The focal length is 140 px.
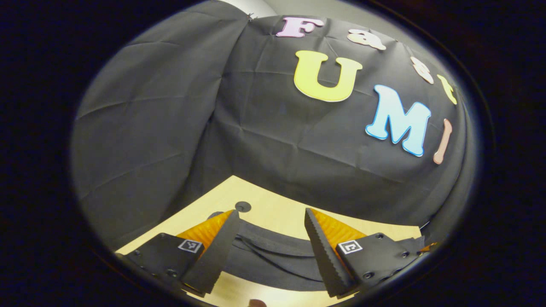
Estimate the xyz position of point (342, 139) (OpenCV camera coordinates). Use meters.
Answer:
(0.330, -0.093, 0.572)

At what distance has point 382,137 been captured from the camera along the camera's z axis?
1.554ft

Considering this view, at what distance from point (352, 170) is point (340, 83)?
49.0 cm

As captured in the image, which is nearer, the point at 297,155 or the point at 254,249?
the point at 254,249

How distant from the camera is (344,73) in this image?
47.9 centimetres

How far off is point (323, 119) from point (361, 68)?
39.9cm

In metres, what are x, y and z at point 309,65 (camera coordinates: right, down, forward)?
(0.198, -0.542, 0.542)

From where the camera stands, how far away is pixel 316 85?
1.849 feet

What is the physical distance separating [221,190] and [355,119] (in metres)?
0.687

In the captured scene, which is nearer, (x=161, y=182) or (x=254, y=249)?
(x=254, y=249)

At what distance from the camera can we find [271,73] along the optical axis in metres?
0.647

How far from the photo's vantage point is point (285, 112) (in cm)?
68.1

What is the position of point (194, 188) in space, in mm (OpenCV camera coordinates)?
(-697, 323, 1057)

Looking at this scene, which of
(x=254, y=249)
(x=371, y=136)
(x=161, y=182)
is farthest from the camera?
(x=161, y=182)

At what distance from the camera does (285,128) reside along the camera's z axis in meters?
0.705

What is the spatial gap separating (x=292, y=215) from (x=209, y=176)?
0.909m

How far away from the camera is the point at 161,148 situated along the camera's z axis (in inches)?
24.27

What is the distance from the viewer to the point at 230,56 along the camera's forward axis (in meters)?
0.698

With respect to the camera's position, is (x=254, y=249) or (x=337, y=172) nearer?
(x=254, y=249)

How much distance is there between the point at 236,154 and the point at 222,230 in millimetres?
851

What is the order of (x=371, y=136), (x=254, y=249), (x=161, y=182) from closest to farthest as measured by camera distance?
(x=254, y=249)
(x=371, y=136)
(x=161, y=182)

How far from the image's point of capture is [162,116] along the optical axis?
549 mm

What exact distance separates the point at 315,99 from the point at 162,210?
51.61 inches
